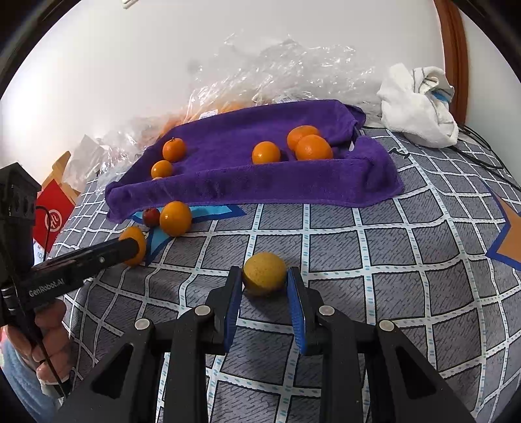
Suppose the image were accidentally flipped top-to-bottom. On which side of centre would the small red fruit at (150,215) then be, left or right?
left
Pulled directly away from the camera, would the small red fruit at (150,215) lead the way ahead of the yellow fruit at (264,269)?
yes
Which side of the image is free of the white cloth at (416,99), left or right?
left
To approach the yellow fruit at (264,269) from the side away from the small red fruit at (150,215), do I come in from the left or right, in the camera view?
right
